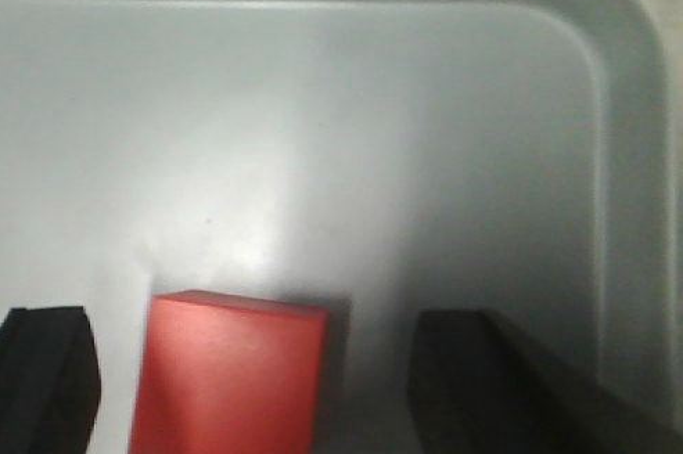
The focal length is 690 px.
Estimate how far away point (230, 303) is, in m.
0.142
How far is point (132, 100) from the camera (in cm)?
19.3
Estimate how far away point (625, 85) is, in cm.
16.2
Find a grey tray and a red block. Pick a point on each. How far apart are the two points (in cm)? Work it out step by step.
Grey tray: at (377, 130), depth ≈ 18.1 cm
Red block: at (227, 393), depth ≈ 13.4 cm
Offset in the image plane ≈ 6.6 cm
Depth offset = 18.1 − 13.4 = 4.7 cm
Total distance = √(offset in the image plane² + depth offset²) = √(6.6² + 4.7²) = 8.1 cm
